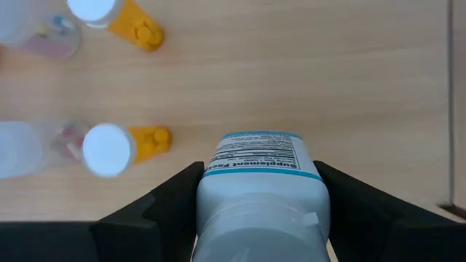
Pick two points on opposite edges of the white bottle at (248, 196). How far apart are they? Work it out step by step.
True size ≈ 4.5 cm
Opposite edges: (197, 196), (328, 196)
Apparent size = 328 - 197 = 131 px
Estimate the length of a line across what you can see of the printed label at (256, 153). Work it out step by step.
True size ≈ 4.0 cm
Opposite edges: (215, 153), (307, 153)
Apparent size = 307 - 215 = 92 px
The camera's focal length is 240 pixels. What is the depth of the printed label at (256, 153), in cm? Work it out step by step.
Distance = focal length × true size / apparent size = 240 × 4.0 / 92 = 10.4 cm
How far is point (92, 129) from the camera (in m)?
0.116
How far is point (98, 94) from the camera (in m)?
0.180
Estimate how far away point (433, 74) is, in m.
0.153
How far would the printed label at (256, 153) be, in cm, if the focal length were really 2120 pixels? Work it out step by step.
Distance = focal length × true size / apparent size = 2120 × 4.0 / 92 = 92.2 cm
